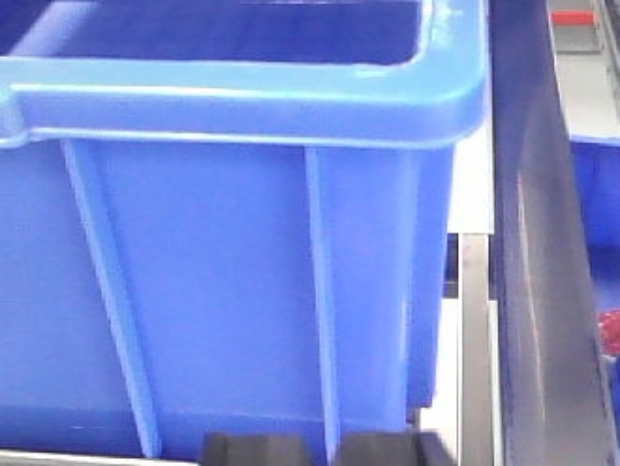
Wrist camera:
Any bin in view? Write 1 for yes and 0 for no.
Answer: 1
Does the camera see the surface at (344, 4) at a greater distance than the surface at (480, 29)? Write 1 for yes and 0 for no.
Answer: 1
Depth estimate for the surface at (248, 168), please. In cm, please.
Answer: 25.5 centimetres
